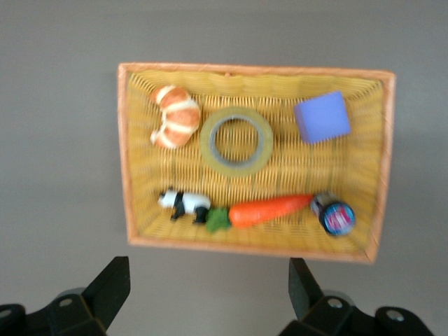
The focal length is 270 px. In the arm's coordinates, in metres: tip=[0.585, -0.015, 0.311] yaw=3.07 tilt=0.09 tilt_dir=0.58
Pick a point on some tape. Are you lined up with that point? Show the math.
Tape: at (229, 168)
Where the gripper would land: (234, 180)
Gap right in the picture: about -0.006 m
Gap up in the picture: about 0.027 m
Picture right, in the arm's axes = (cos(yaw), sin(yaw)) = (cos(3.07), sin(3.07)) = (-0.997, 0.072)
Picture up, in the arm's axes = (-sin(yaw), cos(yaw)) = (-0.072, -0.997)
Move = gap right * picture right + gap up * picture up = -0.006 * (-0.997, 0.072) + 0.027 * (-0.072, -0.997) = (0.004, -0.027) m
Goal = tip + move = (0.585, -0.015) + (0.004, -0.027) = (0.589, -0.042) m
Length of the move = sqrt(0.004^2 + (-0.027)^2) = 0.027 m
Lined up (within 0.02 m)? 0.027 >= 0.02, so no
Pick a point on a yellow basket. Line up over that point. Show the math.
Yellow basket: at (348, 164)
Where the gripper would land: (234, 180)
Gap right in the picture: about 0.192 m
Gap up in the picture: about 0.028 m
Picture right, in the arm's axes = (cos(yaw), sin(yaw)) = (cos(3.07), sin(3.07)) = (-0.997, 0.072)
Picture up, in the arm's axes = (-sin(yaw), cos(yaw)) = (-0.072, -0.997)
Move = gap right * picture right + gap up * picture up = 0.192 * (-0.997, 0.072) + 0.028 * (-0.072, -0.997) = (-0.193, -0.014) m
Goal = tip + move = (0.585, -0.015) + (-0.193, -0.014) = (0.392, -0.029) m
Length of the move = sqrt((-0.193)^2 + (-0.014)^2) = 0.194 m
Already lined up (within 0.02 m)? 0.194 >= 0.02, so no
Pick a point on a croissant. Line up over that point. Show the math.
Croissant: at (180, 112)
Where the gripper would land: (234, 180)
Gap right in the picture: about -0.077 m
Gap up in the picture: about 0.115 m
Picture right, in the arm's axes = (cos(yaw), sin(yaw)) = (cos(3.07), sin(3.07)) = (-0.997, 0.072)
Picture up, in the arm's axes = (-sin(yaw), cos(yaw)) = (-0.072, -0.997)
Move = gap right * picture right + gap up * picture up = -0.077 * (-0.997, 0.072) + 0.115 * (-0.072, -0.997) = (0.068, -0.120) m
Goal = tip + move = (0.585, -0.015) + (0.068, -0.120) = (0.653, -0.135) m
Length of the move = sqrt(0.068^2 + (-0.120)^2) = 0.138 m
Already lined up (within 0.02 m)? 0.138 >= 0.02, so no
